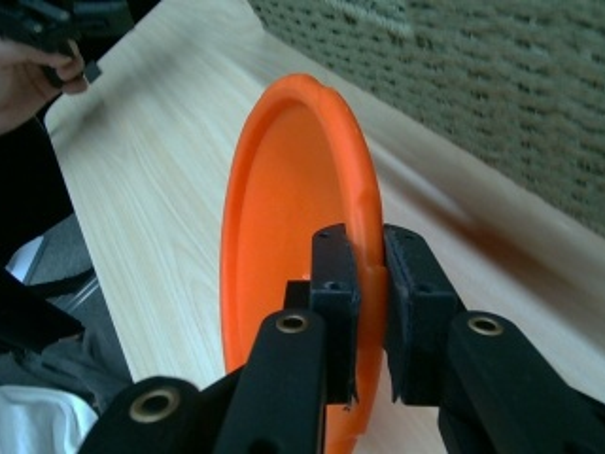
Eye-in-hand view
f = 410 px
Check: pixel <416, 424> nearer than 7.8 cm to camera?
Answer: No
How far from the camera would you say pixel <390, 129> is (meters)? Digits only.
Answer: 0.265
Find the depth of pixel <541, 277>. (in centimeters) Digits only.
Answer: 18.3
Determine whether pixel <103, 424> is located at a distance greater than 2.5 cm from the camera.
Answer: Yes
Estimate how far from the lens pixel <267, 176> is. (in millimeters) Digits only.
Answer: 219
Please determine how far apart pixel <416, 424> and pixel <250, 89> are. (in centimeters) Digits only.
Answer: 29.0
